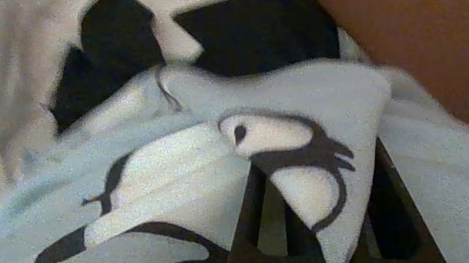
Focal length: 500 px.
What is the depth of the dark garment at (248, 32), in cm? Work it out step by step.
Actual size ≈ 21.9 cm
Endpoints: (199, 42), (331, 16)
Apparent size = √((331 − 199)² + (42 − 16)²) = 135 px
Distance from the camera = focal length × actual size ÷ apparent size = 500 × 21.9 ÷ 135 = 81.1 cm
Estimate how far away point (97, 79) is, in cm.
74.6
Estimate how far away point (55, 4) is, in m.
0.90
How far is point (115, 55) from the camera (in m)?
0.77
